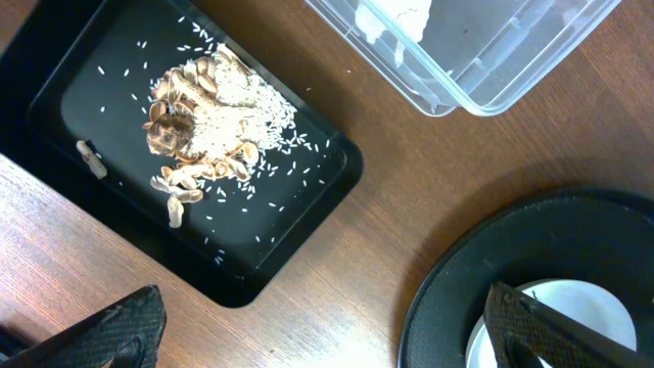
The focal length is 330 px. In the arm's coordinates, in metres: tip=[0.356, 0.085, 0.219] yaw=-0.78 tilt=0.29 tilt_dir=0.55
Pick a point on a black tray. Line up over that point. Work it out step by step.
Black tray: at (80, 35)
Spot straight below the gripper: (310, 178)
Error right in the picture: about -0.198 m
Error up in the picture: about 0.126 m
Picture right, in the arm's axes = (cos(yaw), sin(yaw)) = (cos(-0.78), sin(-0.78)) = (0.711, -0.703)
Picture up, in the arm's axes = (-sin(yaw), cos(yaw)) = (0.703, 0.711)
Move = error right * picture right + error up * picture up = -0.198 * (0.711, -0.703) + 0.126 * (0.703, 0.711) = (-0.052, 0.229) m
Target = tip + move = (0.356, 0.085) + (-0.052, 0.229) = (0.304, 0.314) m
Distance to move = sqrt((-0.052)^2 + 0.229^2) = 0.235 m
Lined up before the move (within 0.02 m)? 0.235 >= 0.02, so no
